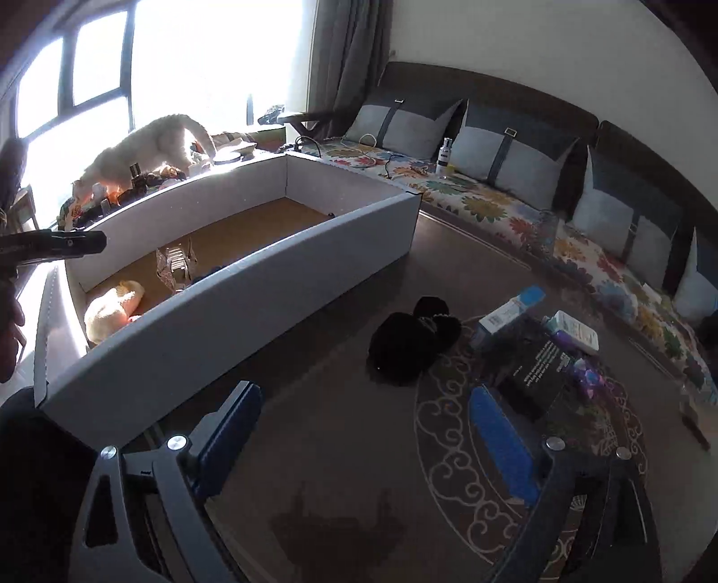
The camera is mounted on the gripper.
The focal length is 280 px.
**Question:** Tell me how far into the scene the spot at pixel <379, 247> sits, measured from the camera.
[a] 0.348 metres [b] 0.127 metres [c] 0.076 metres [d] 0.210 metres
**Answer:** [a]

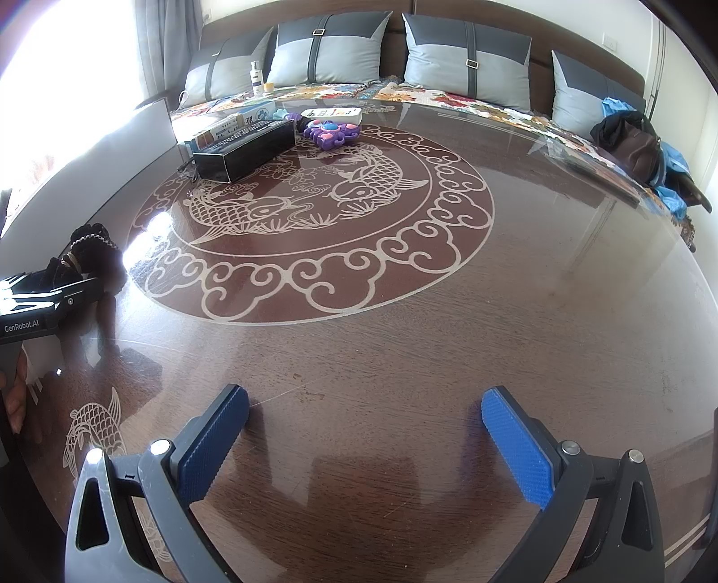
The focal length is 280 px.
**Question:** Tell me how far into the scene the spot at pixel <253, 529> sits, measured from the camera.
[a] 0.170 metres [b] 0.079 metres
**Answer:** [b]

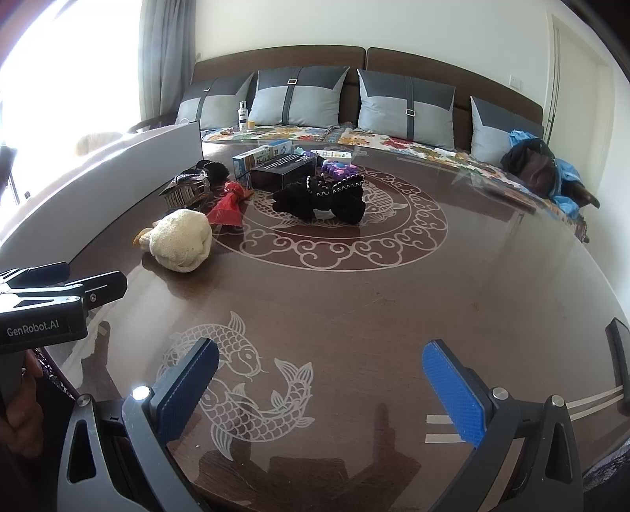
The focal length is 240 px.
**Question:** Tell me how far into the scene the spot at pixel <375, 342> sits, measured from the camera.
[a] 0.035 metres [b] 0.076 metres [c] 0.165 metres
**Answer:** [c]

